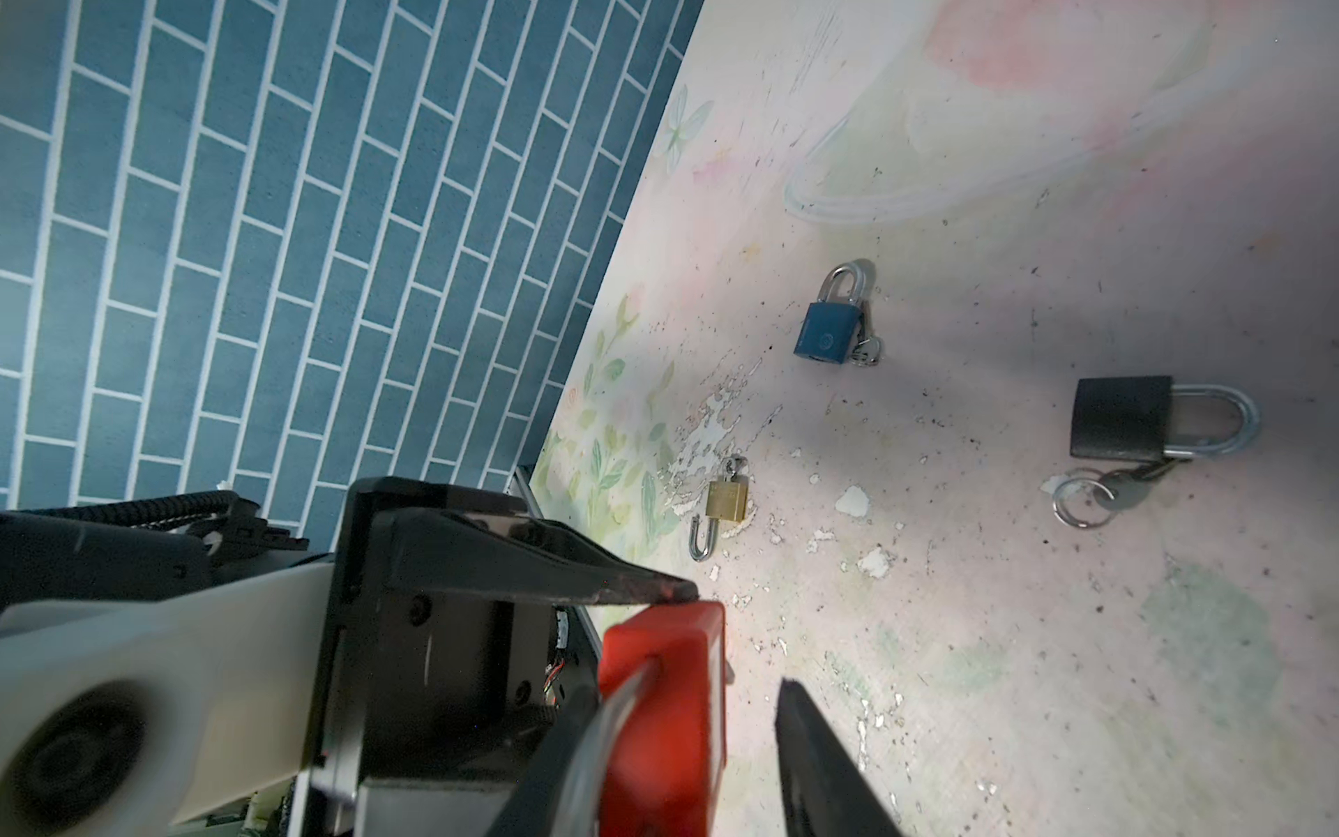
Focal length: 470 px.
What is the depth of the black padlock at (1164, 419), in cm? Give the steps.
True span ≈ 3.0 cm
Opposite edges: (1164, 376), (1164, 458)
Apparent span = 458 − 376 = 82 px
Distance from the camera = focal length × true span ÷ apparent span = 470 × 3.0 ÷ 82 = 17.2 cm
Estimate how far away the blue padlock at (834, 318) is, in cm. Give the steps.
True span ≈ 6.4 cm
Opposite edges: (819, 360), (855, 263)
Apparent span = √((855 − 819)² + (360 − 263)²) = 103 px
Distance from the camera = focal length × true span ÷ apparent span = 470 × 6.4 ÷ 103 = 29.2 cm
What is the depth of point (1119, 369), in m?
0.200
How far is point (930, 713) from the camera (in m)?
0.229
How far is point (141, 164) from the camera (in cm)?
45.4
